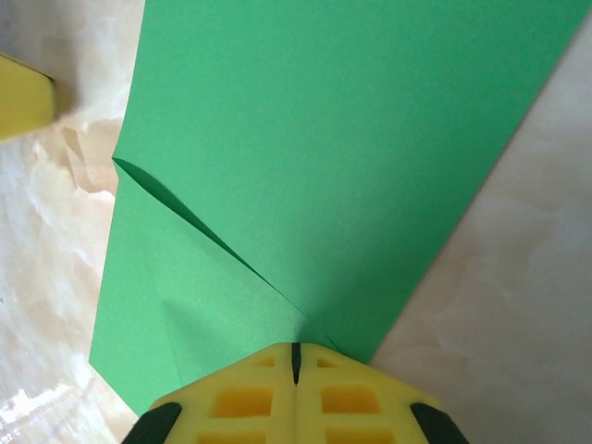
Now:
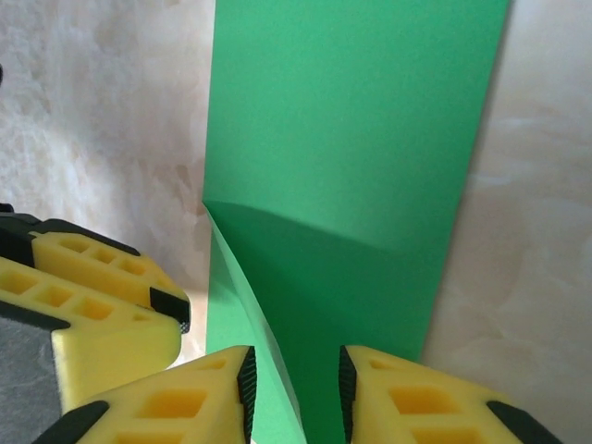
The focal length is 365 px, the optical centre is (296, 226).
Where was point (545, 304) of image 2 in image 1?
[486, 313]
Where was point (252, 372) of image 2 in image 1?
on the gripper
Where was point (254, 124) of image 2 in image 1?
[162, 85]
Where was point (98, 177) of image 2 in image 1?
out of view
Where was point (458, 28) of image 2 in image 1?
out of view
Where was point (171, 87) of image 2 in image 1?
[50, 25]
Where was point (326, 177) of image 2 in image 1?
[250, 157]
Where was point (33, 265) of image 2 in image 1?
out of view
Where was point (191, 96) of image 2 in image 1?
[79, 41]
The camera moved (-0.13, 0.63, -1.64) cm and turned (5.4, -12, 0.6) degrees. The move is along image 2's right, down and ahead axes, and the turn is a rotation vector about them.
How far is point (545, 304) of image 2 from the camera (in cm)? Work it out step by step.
Same point in image 1: (486, 313)
Lens distortion: small
With the camera's turn undone = (486, 313) rotated by (-5.4, 12, -0.6) degrees = (606, 364)
Disparity in x = 606 − 545 = 61 px
Pixels from centre = 606 − 296 = 310 px
Depth = (focal length × move right − pixels from centre × move ahead) ÷ disparity = (365 × (-0.13) − 310 × (-1.64)) ÷ 61 = (-47.45 − (-508.4)) ÷ 61 = 460.95 ÷ 61 = 7.6 cm
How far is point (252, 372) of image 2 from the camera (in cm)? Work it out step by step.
Same point in image 1: it moves with the camera, so can't triangulate
Estimated depth ≈ 9.1 cm
